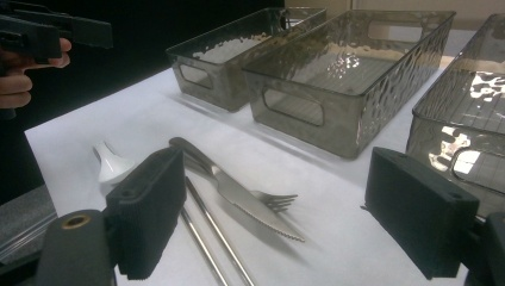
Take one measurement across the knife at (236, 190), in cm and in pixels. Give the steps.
Actual size ≈ 1.8 cm
Endpoints: (229, 200), (241, 185)
Apparent size = √((241 - 229)² + (200 - 185)²) = 19 px
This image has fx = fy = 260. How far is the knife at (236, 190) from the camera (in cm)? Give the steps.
Distance = focal length × actual size / apparent size = 260 × 1.8 / 19 = 24.6 cm
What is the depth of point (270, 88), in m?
0.29
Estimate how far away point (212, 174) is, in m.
0.27
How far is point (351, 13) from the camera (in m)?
0.43
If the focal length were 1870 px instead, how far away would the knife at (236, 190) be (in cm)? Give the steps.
Distance = focal length × actual size / apparent size = 1870 × 1.8 / 19 = 177.2 cm
